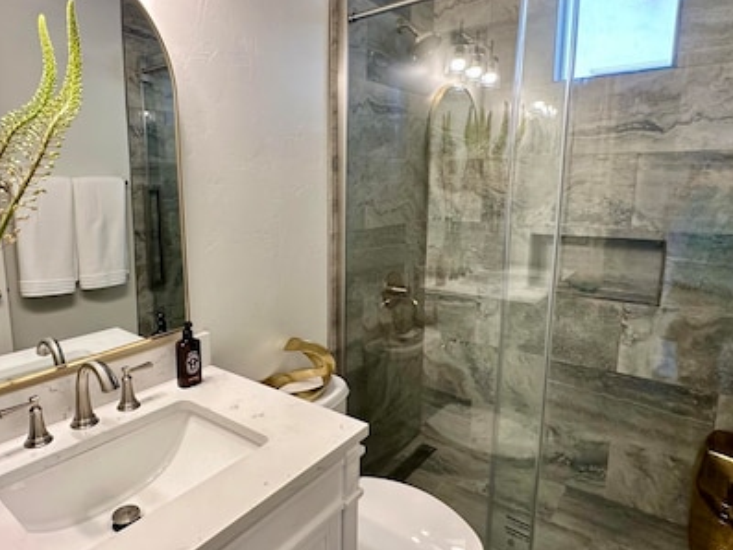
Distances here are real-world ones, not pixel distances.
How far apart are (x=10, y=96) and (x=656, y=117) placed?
2007mm

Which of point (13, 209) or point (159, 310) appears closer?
point (13, 209)

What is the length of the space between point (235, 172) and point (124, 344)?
564 mm

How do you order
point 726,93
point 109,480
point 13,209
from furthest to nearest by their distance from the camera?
1. point 726,93
2. point 109,480
3. point 13,209

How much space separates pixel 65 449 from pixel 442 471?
5.48ft

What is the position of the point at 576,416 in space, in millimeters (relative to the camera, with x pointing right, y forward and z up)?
(838, 2138, -573)

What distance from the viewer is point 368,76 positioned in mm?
1849

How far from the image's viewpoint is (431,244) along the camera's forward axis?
2.25 m

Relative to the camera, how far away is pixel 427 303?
2269mm

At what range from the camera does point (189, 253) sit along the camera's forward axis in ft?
4.13

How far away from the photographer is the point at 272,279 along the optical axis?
155 cm

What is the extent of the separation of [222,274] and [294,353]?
0.45 metres

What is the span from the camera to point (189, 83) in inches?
47.0

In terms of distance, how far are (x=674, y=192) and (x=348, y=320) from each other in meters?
1.27

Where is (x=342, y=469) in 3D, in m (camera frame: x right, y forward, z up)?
(-0.06, 1.01, -0.40)

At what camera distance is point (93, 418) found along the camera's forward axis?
980mm

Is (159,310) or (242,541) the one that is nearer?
(242,541)

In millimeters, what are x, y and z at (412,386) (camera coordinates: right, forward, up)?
(195, 2322, -514)

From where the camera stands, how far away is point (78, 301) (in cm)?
104

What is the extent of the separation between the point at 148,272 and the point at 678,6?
195 cm

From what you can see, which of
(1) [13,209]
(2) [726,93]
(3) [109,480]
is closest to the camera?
(1) [13,209]

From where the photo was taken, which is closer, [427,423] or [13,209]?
[13,209]

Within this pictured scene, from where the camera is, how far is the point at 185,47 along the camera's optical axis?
1172 mm
